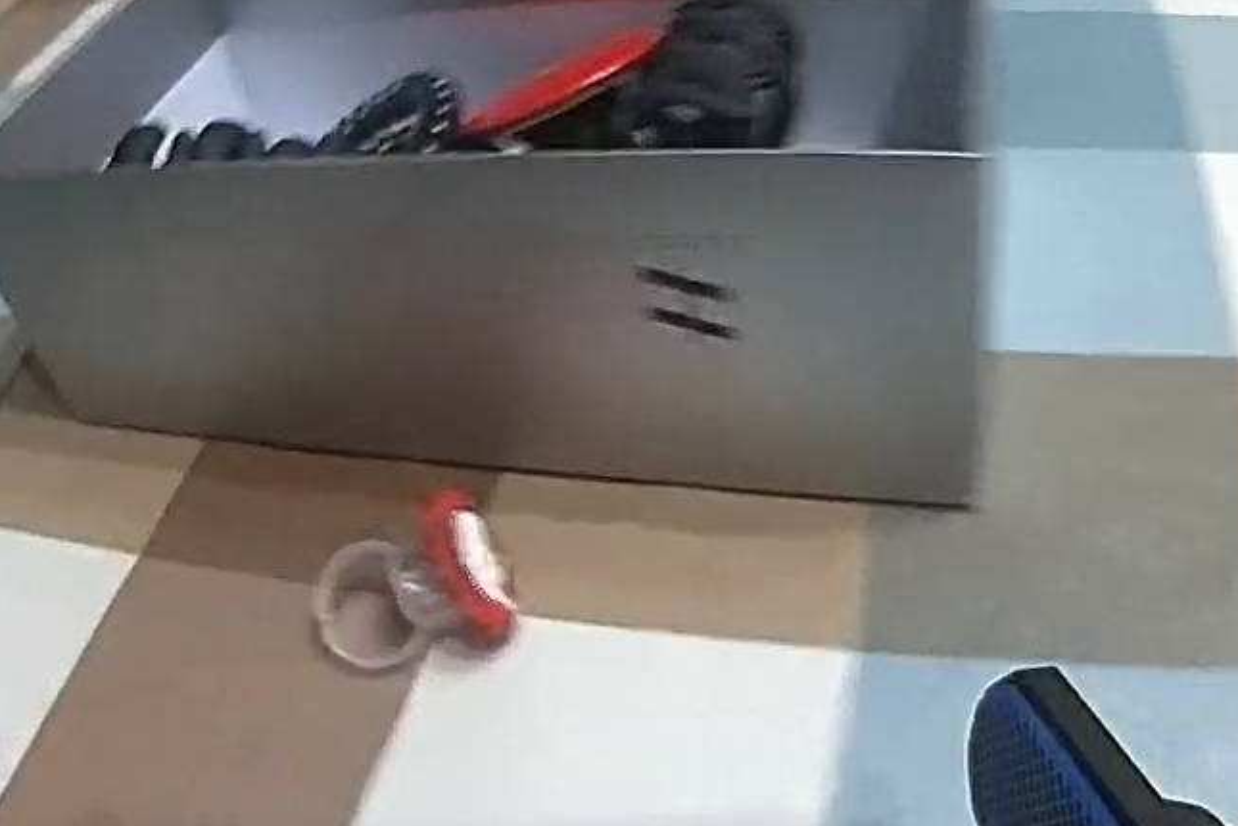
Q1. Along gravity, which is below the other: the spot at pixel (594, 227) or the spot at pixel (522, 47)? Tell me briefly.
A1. It's the spot at pixel (522, 47).

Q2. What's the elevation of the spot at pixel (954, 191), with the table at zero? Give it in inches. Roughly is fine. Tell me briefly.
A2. Its height is 2 inches.

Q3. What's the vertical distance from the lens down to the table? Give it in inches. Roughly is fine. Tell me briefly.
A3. It's 6 inches up.

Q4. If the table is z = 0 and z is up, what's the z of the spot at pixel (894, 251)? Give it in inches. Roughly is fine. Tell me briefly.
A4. It's 2 inches up.

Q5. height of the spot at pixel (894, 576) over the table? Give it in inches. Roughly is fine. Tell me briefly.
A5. Its height is 0 inches.

